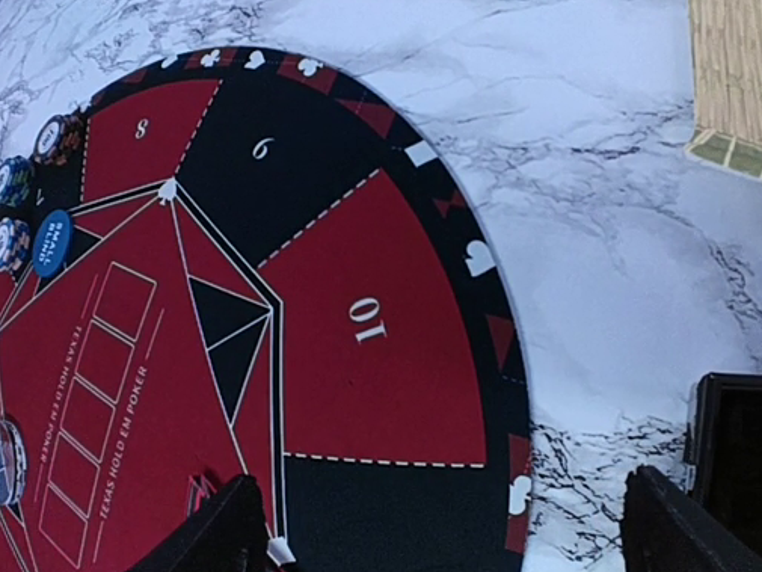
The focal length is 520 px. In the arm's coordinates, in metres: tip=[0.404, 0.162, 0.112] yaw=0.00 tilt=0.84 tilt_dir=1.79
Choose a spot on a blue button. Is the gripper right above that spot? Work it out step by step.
Blue button: pixel (52, 243)
Spot straight below the gripper: (507, 466)
Gap right in the image ≈ -0.298 m
Gap up in the image ≈ 0.118 m
Image right, in the arm's axes = (cos(yaw), sin(yaw)) = (cos(0.00), sin(0.00)) = (1.000, 0.000)
Image up, in the arm's axes = (-sin(yaw), cos(yaw)) = (0.000, 1.000)
Move = gap right × image right + gap up × image up = -0.298 × (1.000, 0.000) + 0.118 × (0.000, 1.000) = (-0.298, 0.118) m
Target = tip + move = (0.404, 0.162) + (-0.298, 0.118) = (0.106, 0.280) m
Distance to move = √((-0.298)² + 0.118²) = 0.321 m
Lined up (within 0.02 m)? 0.321 ≥ 0.02, so no
